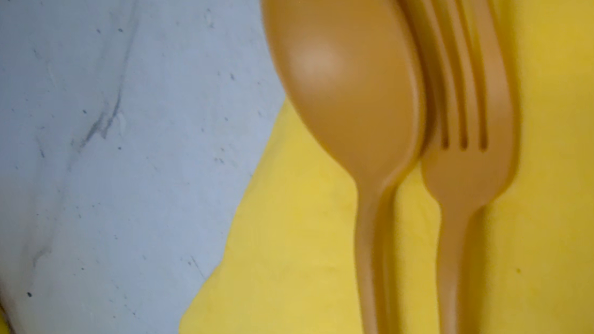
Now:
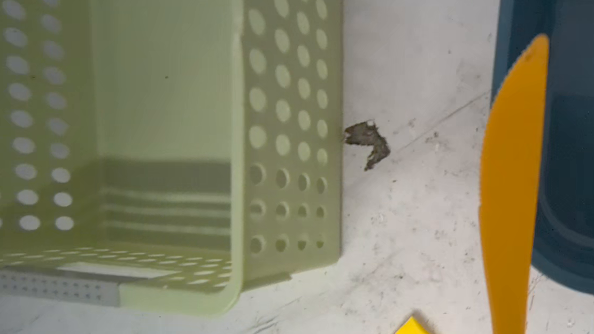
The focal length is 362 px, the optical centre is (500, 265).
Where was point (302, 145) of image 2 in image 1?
out of view
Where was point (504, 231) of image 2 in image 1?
out of view
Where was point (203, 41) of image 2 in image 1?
out of view
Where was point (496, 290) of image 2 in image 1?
moved
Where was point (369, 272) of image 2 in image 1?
out of view
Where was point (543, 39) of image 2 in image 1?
moved
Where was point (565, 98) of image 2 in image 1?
out of view
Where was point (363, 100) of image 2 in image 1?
out of view
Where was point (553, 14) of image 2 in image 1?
out of view
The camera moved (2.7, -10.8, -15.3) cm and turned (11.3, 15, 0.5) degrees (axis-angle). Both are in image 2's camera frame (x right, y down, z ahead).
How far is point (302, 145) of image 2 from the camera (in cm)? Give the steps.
Same point in image 1: out of view, so can't triangulate
Estimated depth: about 18.4 cm
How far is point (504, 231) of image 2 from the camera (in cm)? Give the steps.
Same point in image 1: out of view, so can't triangulate
Estimated depth: about 8.2 cm
